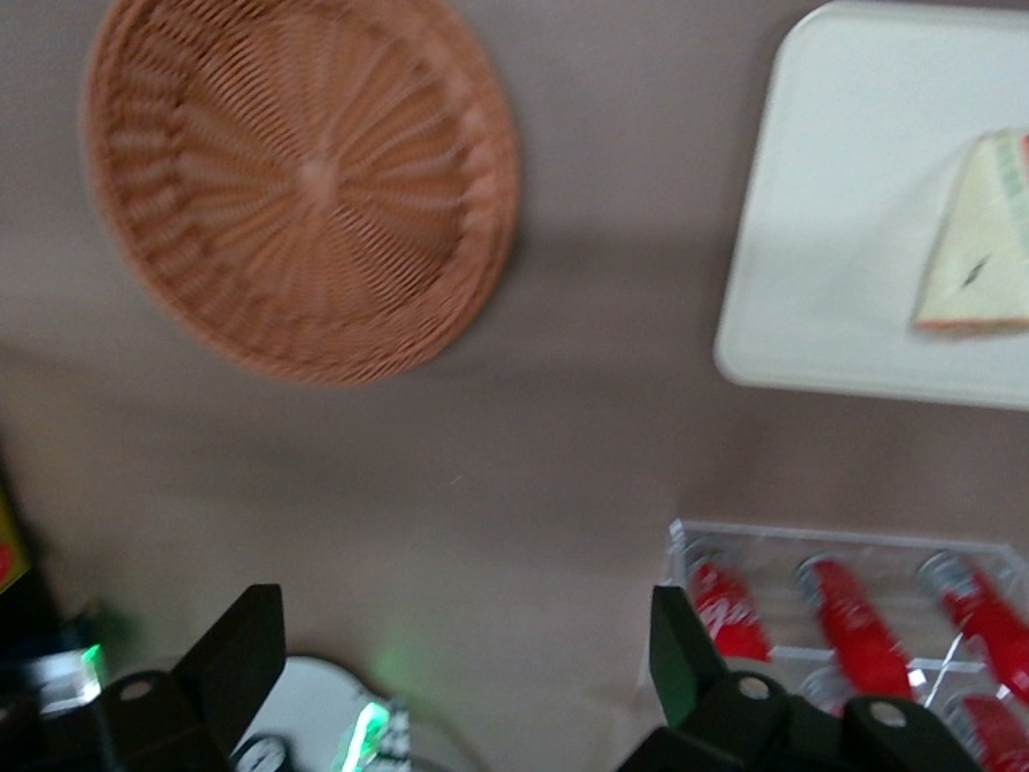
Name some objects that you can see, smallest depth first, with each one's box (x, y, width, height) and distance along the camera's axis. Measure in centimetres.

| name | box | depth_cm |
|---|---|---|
| white plastic tray | [715, 2, 314, 407] | 42.4 |
| round wicker basket | [85, 0, 433, 384] | 46.3 |
| red soda bottle | [796, 555, 117, 145] | 48.3 |
| red soda bottle | [683, 539, 89, 124] | 52.2 |
| red soda bottle | [918, 552, 111, 151] | 53.5 |
| clear plastic organizer | [666, 519, 363, 208] | 59.7 |

